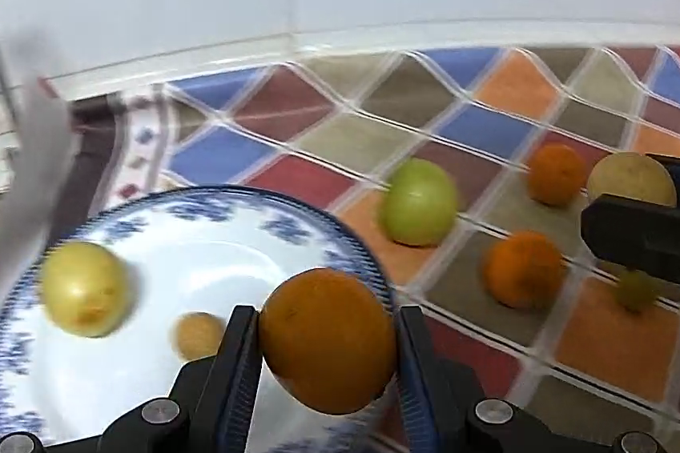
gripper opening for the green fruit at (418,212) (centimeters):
4.2
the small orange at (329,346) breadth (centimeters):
3.0
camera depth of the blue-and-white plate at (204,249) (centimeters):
28.5
